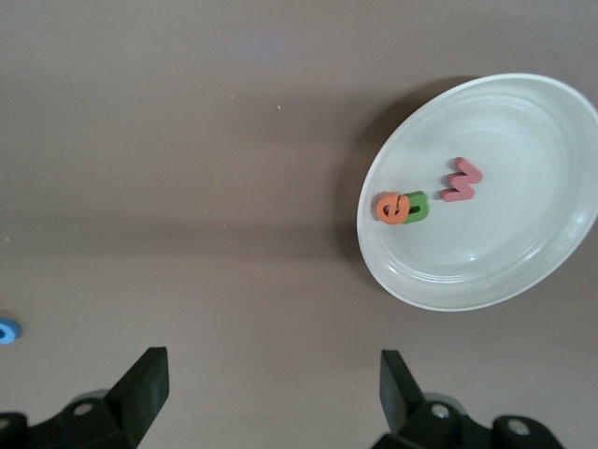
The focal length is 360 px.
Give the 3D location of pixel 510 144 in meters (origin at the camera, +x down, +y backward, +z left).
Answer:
(-0.063, -0.279, -0.163)

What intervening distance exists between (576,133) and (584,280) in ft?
0.54

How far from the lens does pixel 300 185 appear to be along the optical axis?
28.6cm

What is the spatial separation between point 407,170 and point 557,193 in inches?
5.14

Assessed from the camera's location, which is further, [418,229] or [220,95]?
[418,229]

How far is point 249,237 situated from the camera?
0.30 metres

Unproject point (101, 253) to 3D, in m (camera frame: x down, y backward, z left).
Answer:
(0.023, -0.299, 0.166)

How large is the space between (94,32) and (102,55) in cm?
1.4

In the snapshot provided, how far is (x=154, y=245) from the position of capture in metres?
0.30

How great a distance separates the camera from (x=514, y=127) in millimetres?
272

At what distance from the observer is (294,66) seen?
9.77 inches

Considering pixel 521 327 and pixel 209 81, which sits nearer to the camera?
pixel 209 81

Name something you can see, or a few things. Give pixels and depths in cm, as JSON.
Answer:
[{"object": "beige plate", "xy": [523, 272], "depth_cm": 32.1}]

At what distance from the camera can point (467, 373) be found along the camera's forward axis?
1.304 feet

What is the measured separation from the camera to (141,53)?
23.7 cm

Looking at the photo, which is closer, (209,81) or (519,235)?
(209,81)

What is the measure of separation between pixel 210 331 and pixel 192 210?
0.13m

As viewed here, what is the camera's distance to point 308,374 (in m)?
0.38
